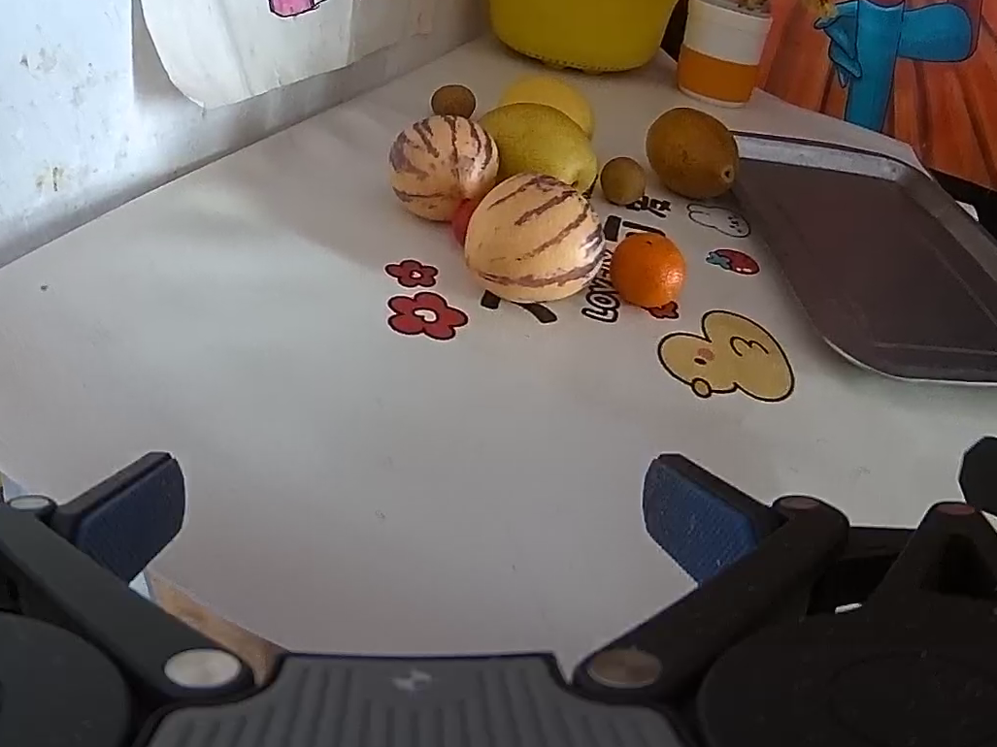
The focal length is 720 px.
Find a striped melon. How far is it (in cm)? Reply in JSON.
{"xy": [534, 237], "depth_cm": 26.4}
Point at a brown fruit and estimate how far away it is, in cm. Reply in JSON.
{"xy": [690, 148], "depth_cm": 38.7}
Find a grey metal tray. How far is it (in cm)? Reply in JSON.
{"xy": [895, 276], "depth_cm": 35.2}
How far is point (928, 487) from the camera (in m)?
0.212
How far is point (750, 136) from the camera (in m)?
0.496
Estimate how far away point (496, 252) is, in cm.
26.9
